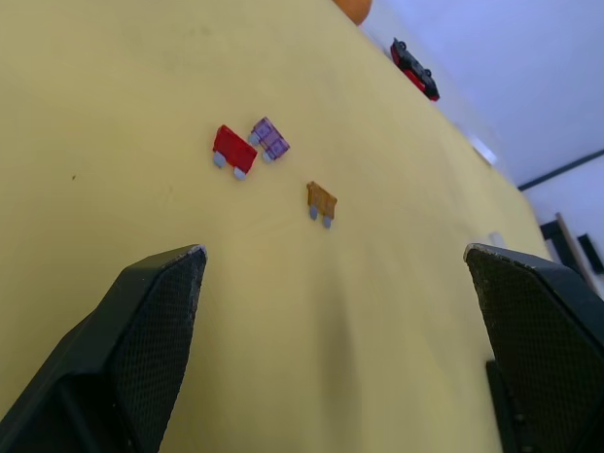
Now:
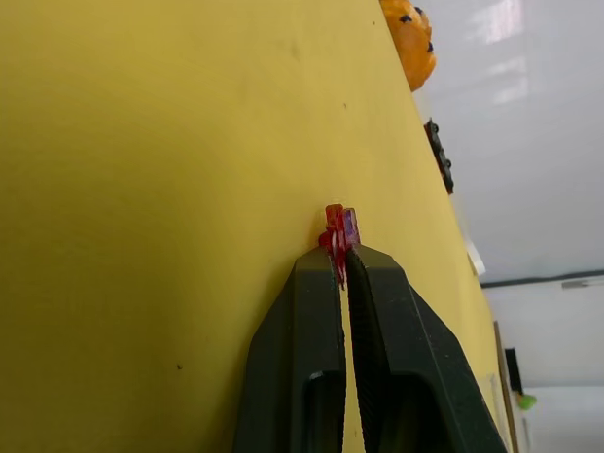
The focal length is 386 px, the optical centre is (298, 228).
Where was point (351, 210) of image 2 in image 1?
[264, 119]
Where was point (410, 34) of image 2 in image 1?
out of view
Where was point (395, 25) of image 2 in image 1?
out of view
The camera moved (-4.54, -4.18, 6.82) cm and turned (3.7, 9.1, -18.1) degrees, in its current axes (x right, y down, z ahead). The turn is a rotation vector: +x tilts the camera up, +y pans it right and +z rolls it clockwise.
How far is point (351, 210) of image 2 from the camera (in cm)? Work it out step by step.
Same point in image 1: (264, 119)
Lens distortion: small
With the camera's turn undone = (264, 119) rotated by (-3.7, -9.1, 18.1) degrees = (235, 128)
Parallax in x = 235 - 351 = -116 px
Pixels from centre = 235 - 298 = -63 px
Depth = (focal length · move right - pixels from centre · move ahead) / parallax = (386 · (-4.54) - (-63) · 6.82) / (-116) = (-1752.44 - (-429.66)) / (-116) = -1322.78 / (-116) = 11.4 cm
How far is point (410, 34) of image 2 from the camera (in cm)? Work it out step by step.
Same point in image 1: out of view, so can't triangulate
Estimated depth ≈ 35.8 cm
